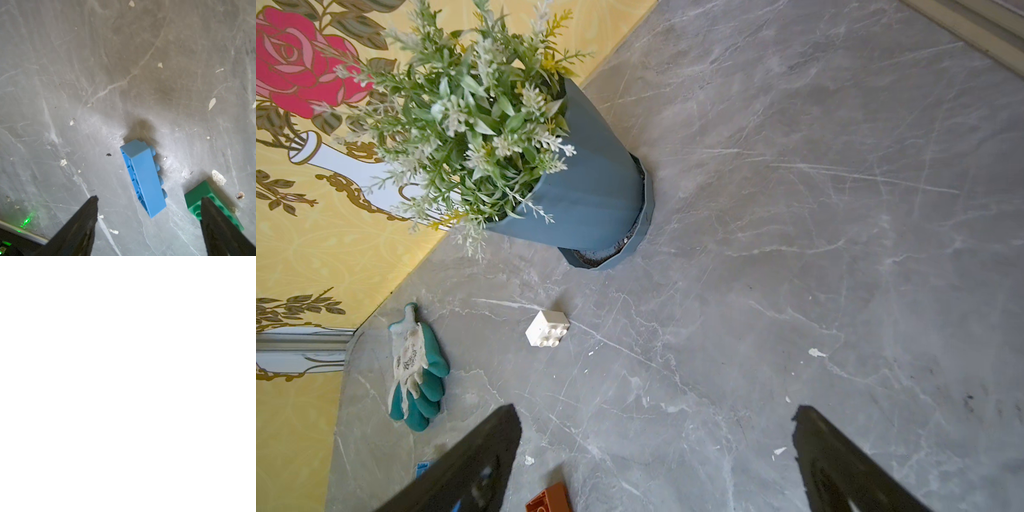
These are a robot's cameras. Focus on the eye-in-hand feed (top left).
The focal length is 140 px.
The forward distance from the fingertips along the gripper's pointing direction to the long blue brick seen at (x=143, y=177) is 3.1 centimeters.
Measured sideways from the fingers, the position of the long blue brick seen at (x=143, y=177) is 0.2 centimeters left.
